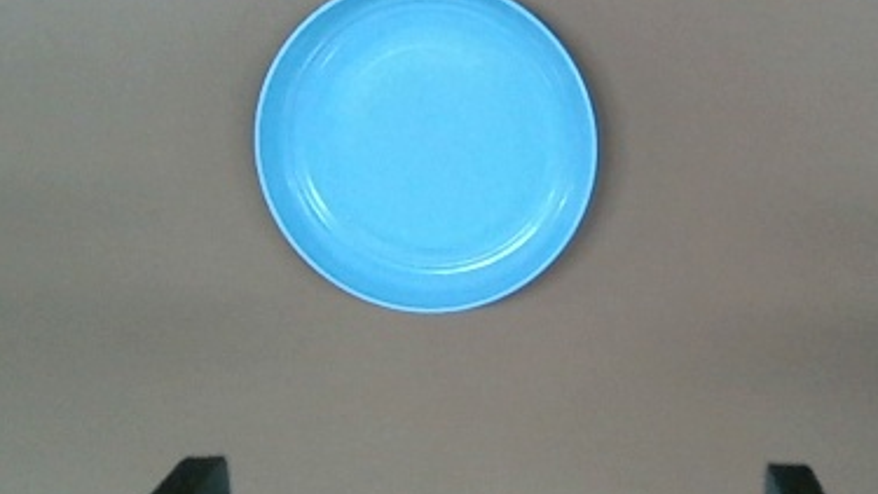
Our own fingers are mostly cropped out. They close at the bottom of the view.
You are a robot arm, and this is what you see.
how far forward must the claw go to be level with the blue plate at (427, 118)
38.9cm

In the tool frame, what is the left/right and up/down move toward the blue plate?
6.8cm left, then 3.8cm up

